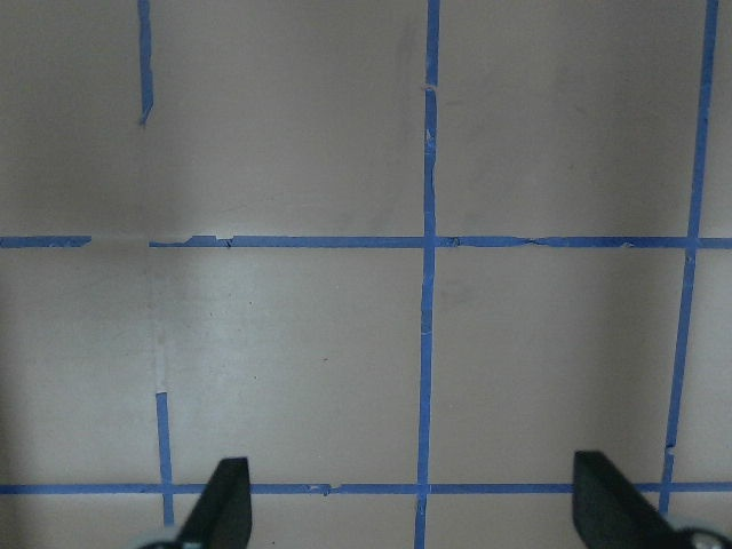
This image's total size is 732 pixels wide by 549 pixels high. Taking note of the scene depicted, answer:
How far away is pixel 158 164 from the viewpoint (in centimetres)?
46.7

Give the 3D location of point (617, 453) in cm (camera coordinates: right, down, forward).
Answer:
(24.1, 17.4, 51.5)

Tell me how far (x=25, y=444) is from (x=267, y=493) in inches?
9.27

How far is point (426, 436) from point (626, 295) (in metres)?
0.228

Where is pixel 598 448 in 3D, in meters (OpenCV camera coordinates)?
(0.223, 0.169, 0.514)

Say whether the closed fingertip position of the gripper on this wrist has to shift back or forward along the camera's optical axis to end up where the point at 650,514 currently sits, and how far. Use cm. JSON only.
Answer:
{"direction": "back", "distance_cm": 4.9}

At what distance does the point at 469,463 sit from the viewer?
1.690 feet

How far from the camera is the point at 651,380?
0.503m

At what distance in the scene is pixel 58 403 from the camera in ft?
1.642

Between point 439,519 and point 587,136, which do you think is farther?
point 439,519

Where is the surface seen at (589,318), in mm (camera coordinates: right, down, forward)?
(205, 41, 493)

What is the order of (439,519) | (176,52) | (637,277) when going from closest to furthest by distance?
(176,52) < (637,277) < (439,519)

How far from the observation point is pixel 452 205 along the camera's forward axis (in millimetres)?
475

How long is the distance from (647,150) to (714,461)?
31.1cm

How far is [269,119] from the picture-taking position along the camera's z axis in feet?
1.515

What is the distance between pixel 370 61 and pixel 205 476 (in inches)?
16.30

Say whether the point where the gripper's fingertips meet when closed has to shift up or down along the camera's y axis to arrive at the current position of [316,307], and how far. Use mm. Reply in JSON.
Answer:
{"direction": "up", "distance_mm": 28}

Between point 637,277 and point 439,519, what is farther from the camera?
point 439,519

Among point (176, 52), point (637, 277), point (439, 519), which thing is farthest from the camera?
point (439, 519)

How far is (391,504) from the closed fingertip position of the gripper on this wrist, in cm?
39.8

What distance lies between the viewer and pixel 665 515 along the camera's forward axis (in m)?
0.526

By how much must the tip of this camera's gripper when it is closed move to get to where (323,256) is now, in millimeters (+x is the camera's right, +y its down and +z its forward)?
(-53, -74, 321)

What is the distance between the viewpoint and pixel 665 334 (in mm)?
496

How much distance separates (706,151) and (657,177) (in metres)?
0.049

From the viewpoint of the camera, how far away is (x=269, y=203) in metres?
0.473
